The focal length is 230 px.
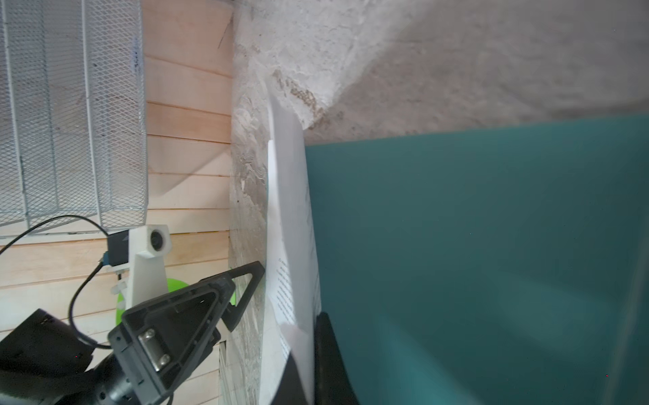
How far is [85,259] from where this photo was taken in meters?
0.416

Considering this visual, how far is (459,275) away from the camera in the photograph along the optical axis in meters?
0.079

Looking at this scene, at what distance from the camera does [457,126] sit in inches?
3.15

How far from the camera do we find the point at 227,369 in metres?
0.472

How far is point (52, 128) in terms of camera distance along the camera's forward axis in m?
0.341

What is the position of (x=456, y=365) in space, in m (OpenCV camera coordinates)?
(0.053, 0.055, 0.080)

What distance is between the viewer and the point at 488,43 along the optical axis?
0.072 m

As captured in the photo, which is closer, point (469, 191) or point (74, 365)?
point (469, 191)

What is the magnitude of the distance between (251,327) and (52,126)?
41.0 centimetres

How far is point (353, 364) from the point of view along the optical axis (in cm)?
12.8

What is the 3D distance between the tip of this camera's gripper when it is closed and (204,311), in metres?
0.136

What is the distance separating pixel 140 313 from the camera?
0.573 ft

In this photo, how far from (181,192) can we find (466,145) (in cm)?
50.4

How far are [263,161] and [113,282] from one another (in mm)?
423

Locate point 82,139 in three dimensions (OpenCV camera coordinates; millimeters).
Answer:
(-361, -90, 363)

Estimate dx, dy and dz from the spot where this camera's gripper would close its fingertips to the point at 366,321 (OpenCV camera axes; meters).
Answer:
(0.031, 0.010, 0.025)

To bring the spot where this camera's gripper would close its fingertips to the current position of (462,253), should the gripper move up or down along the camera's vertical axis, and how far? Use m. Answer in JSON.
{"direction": "up", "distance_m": 0.033}

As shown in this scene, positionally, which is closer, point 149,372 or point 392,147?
point 392,147

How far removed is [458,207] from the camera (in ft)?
0.260

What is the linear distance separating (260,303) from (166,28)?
47.0 cm

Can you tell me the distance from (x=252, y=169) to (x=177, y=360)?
0.201 meters

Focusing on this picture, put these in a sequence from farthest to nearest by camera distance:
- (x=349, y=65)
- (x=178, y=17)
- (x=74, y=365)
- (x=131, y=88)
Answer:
(x=178, y=17) > (x=131, y=88) > (x=74, y=365) > (x=349, y=65)

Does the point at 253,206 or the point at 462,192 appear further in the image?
the point at 253,206

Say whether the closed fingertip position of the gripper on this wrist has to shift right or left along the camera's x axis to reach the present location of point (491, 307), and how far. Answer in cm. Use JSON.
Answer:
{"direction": "right", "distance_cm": 5.8}

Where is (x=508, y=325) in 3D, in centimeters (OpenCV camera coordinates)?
(6.0, 3.5, 6.7)

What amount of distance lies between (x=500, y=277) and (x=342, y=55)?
12.9 cm

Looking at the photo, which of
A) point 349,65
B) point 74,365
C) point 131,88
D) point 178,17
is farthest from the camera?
point 178,17
